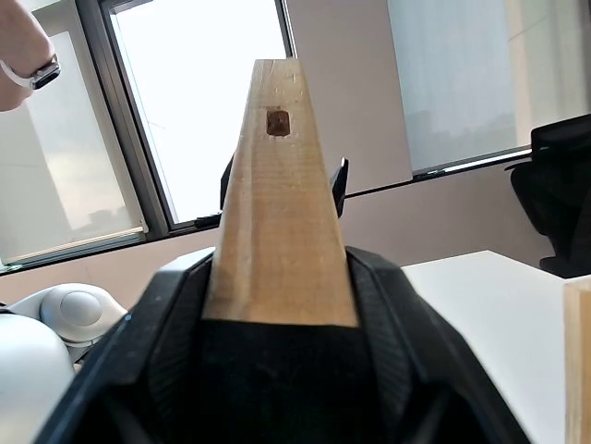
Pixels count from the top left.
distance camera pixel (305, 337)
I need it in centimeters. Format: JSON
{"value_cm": 7.1}
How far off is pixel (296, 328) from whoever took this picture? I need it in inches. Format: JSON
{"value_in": 2.8}
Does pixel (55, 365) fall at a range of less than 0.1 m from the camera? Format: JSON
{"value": false}
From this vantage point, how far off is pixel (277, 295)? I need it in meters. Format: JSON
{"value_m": 0.077}
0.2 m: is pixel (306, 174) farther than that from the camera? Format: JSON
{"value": false}
